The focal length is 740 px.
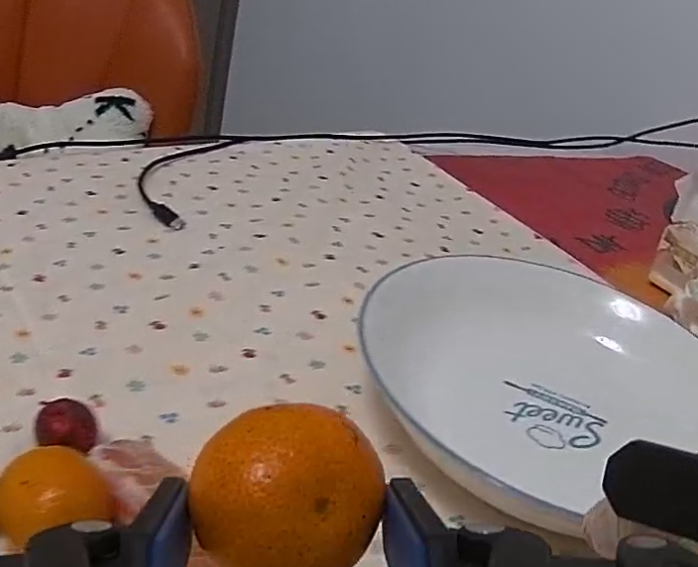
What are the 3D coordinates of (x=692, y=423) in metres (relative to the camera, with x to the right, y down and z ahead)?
(0.177, 0.069, 0.344)

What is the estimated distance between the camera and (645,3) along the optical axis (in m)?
0.949

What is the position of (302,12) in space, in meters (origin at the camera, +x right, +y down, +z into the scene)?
(-0.098, -0.617, 1.598)

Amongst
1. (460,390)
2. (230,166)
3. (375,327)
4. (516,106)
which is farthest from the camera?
(516,106)

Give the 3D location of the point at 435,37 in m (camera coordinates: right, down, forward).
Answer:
(0.162, -0.450, 1.294)

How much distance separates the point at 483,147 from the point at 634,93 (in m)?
0.370

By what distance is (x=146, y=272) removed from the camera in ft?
1.307

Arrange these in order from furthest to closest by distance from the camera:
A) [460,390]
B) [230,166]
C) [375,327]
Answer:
[230,166]
[460,390]
[375,327]

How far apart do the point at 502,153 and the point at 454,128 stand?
0.537 metres

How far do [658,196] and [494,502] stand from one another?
0.621 meters

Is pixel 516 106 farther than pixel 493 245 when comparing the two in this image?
Yes

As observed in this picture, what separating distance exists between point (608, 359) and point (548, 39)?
0.851 meters

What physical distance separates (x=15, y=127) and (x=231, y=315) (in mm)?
551

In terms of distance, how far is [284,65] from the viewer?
169.2 cm

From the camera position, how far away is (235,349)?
350 millimetres

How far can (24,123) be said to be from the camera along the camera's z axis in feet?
2.561

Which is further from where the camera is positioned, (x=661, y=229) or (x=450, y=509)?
(x=661, y=229)

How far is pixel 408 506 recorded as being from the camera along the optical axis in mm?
130

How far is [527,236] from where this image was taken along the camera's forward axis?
1.804 feet

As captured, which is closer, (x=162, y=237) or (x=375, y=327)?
(x=375, y=327)

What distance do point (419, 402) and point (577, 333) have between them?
12.2 cm

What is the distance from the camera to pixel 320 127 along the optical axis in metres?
1.610

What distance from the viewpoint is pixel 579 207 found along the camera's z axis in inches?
26.26
